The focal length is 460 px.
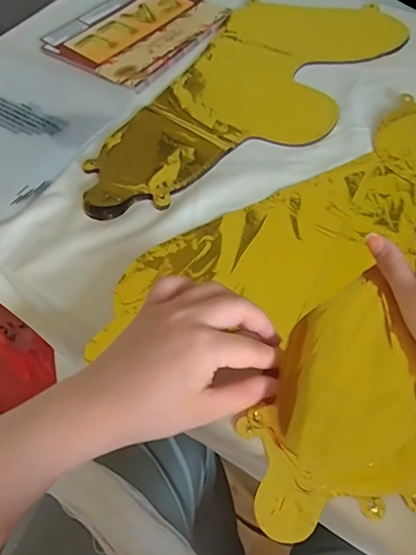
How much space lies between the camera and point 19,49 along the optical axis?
1.912 feet

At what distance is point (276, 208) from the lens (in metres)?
0.420

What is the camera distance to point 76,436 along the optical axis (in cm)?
28.9

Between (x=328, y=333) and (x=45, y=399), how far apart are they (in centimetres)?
20.2

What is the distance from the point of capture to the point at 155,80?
53.8 cm

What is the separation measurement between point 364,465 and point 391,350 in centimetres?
8.5

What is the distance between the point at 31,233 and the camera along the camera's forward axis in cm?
43.1

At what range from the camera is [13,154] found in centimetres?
48.5

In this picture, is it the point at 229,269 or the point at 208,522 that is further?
the point at 208,522

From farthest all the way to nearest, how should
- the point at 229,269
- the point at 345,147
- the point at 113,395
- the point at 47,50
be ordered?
the point at 47,50 > the point at 345,147 > the point at 229,269 > the point at 113,395

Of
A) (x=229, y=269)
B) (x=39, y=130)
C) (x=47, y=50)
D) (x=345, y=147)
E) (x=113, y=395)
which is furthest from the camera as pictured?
(x=47, y=50)

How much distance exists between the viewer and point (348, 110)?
0.481 meters

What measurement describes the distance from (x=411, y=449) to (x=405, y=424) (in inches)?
0.62

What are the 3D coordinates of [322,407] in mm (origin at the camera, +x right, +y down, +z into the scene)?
(78, 89, 316)

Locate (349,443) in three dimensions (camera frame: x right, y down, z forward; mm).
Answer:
(93, 109, 304)

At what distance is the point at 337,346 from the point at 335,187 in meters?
0.166

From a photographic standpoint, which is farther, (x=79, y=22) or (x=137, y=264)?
(x=79, y=22)

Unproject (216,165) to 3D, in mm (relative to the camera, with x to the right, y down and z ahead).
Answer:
(9, -110, 457)

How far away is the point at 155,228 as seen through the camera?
0.427m

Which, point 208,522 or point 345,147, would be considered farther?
point 208,522

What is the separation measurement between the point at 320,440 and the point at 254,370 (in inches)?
2.48

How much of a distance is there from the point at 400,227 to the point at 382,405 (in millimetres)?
165

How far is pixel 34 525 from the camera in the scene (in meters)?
0.481
